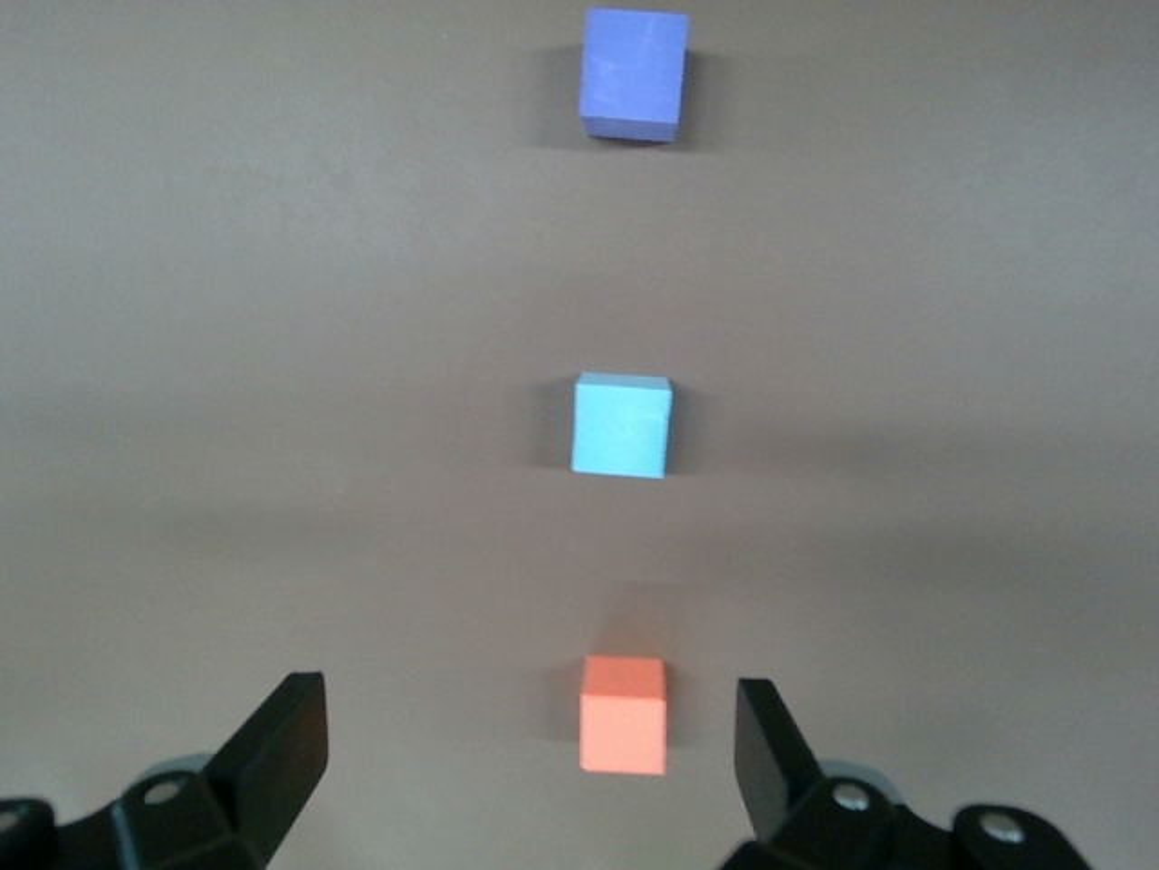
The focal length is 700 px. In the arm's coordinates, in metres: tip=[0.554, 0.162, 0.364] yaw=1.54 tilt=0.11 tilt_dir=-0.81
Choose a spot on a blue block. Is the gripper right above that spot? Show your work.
Blue block: pixel (634, 49)
Spot straight below the gripper: (600, 436)
Offset right in the picture ≈ 0.023 m
Offset up in the picture ≈ 0.236 m
Picture right, in the arm's axes = (cos(yaw), sin(yaw)) = (cos(1.54), sin(1.54)) = (0.031, 1.000)
Picture up, in the arm's axes = (-sin(yaw), cos(yaw)) = (-1.000, 0.031)
Move = offset right × picture right + offset up × picture up = 0.023 × (0.031, 1.000) + 0.236 × (-1.000, 0.031) = (-0.235, 0.030) m
Target = tip + move = (0.554, 0.162) + (-0.235, 0.030) = (0.319, 0.192) m
Length of the move = √((-0.235)² + 0.030²) = 0.237 m
Lined up (within 0.02 m)? 0.237 ≥ 0.02, so no
